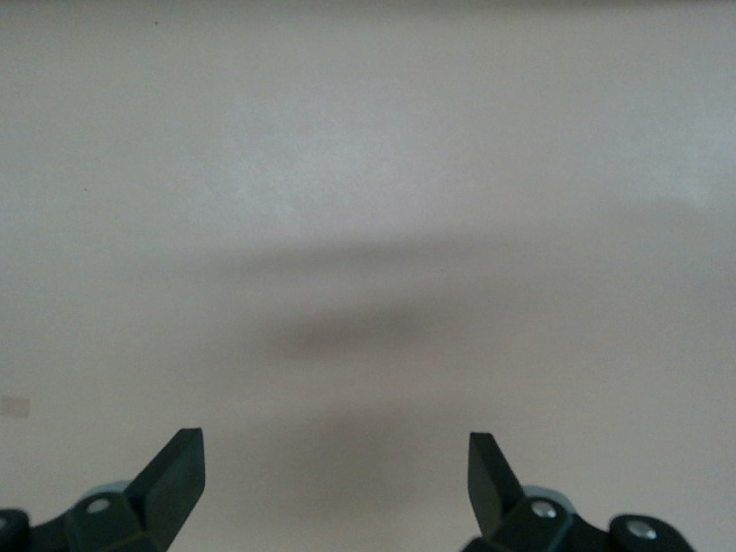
Q1. Estimate, in the real 3D scene, the distance from pixel (131, 370) to pixel (531, 418). (in cm)
A1. 48.6 cm

Q2. If you measured from the camera, how much farther would pixel (713, 126) be than pixel (163, 533)? (in cm)
A2. 40.5 cm

Q3. What depth does the camera see pixel (324, 375) at? (in cm)
A3. 53.3 cm

Q4. Give the depth of pixel (28, 316) relative to the camera. (in cm)
A4. 49.5 cm

Q5. How much distance separates the camera from pixel (131, 370)? (in cm)
A5. 51.4 cm

Q6. Tell me how far into the scene pixel (125, 376) sits, measured from the camera. (in cm)
A6. 51.4 cm

Q7. How far from the camera would you say pixel (531, 418) is? (in cm)
A7. 56.5 cm

